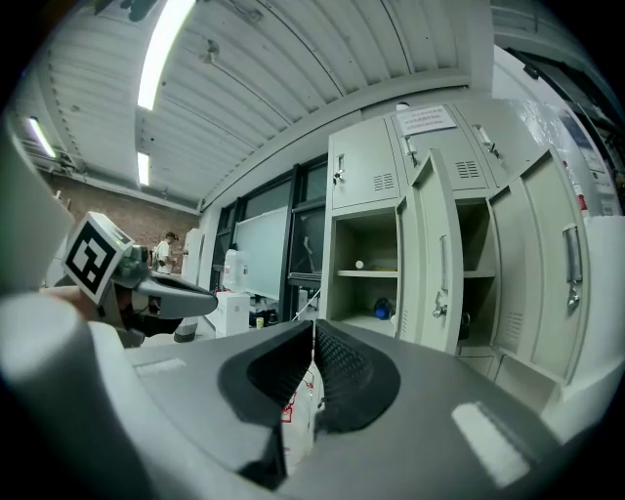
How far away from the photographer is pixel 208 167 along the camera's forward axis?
2.294m

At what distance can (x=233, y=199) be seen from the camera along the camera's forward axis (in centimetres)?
309.2

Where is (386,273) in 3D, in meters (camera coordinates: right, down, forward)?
(0.215, 0.079, 0.417)

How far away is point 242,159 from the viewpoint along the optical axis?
219.6 centimetres

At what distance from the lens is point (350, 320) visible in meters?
0.563

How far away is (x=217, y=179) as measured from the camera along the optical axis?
2719mm

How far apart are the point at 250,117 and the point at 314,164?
1042mm

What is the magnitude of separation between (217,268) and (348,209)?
352.7 cm

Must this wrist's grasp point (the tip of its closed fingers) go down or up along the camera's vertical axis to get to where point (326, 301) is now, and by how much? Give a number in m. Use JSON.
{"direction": "down", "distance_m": 0.142}

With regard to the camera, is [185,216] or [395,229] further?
[185,216]

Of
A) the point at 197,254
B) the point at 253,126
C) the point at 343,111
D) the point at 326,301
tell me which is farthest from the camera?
the point at 197,254

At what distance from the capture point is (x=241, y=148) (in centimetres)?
193.6

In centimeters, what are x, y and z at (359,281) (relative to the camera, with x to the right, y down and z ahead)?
(27.3, 20.6, 86.4)

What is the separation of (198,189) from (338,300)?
429.0 centimetres

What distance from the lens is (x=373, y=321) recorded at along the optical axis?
1.820 feet

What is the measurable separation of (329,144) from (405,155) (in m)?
0.389

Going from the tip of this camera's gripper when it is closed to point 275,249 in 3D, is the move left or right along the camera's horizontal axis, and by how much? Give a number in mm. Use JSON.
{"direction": "left", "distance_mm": 533}

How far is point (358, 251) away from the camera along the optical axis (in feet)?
2.841

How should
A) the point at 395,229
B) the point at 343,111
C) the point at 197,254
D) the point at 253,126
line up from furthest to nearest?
the point at 197,254 > the point at 253,126 > the point at 343,111 > the point at 395,229

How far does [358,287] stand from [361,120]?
146.4cm

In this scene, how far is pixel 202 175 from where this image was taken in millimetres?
2504

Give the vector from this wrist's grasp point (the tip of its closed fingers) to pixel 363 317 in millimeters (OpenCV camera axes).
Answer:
(227, 263, 506)

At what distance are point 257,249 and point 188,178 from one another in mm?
2485

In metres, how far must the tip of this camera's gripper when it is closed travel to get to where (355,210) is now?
0.476

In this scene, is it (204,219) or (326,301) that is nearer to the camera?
(326,301)

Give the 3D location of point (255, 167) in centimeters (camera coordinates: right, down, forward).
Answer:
(-94.9, -128.3, 208.6)

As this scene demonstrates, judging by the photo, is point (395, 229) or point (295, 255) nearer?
point (395, 229)
